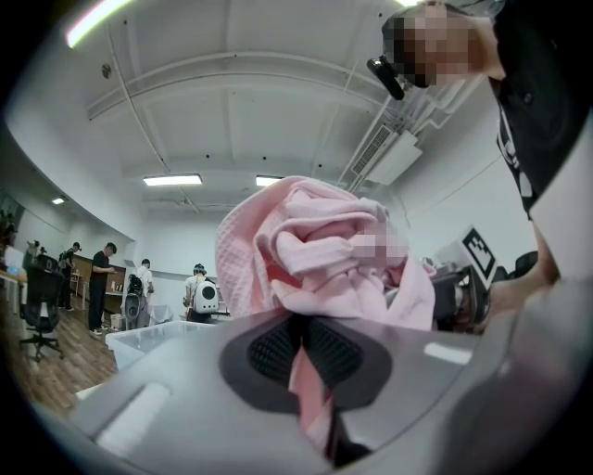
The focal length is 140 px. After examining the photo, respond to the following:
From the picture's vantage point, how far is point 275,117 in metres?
1.613

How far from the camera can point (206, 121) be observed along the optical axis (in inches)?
59.58

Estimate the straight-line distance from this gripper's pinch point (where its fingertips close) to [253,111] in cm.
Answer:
233.9

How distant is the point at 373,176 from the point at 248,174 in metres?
2.100

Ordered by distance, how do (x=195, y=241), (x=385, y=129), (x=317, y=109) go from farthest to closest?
(x=195, y=241) > (x=317, y=109) > (x=385, y=129)

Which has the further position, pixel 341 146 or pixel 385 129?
pixel 341 146

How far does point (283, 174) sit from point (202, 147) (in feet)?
5.019

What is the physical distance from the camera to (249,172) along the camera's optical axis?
2.224m

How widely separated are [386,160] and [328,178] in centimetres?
112.9

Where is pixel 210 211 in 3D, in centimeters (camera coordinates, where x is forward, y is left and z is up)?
(314.8, 220.3, 63.8)

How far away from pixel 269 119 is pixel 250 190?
5.096 feet

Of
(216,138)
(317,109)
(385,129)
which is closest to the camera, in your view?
(385,129)

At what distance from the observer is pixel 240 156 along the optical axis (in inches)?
84.73

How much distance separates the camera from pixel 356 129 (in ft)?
5.803

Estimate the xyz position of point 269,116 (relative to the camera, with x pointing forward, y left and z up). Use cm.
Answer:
(159.2, 41.4, 169.2)

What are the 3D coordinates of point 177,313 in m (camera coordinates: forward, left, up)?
(2.288, 2.684, -1.702)

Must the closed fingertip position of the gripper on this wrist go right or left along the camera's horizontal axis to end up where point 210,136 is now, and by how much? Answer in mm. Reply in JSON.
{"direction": "left", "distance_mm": 1420}

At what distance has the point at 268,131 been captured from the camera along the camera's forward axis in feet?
5.923

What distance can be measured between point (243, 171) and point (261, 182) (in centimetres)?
51.8

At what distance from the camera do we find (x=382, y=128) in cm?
132.9

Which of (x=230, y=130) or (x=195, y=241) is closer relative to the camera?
(x=230, y=130)

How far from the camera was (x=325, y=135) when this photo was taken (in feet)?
5.416

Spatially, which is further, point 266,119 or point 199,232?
point 199,232

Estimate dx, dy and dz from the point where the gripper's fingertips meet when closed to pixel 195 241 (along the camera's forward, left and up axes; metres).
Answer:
(2.725, 2.428, -0.069)

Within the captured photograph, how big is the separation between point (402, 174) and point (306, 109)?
6.295 ft

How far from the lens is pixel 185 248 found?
2.740 meters
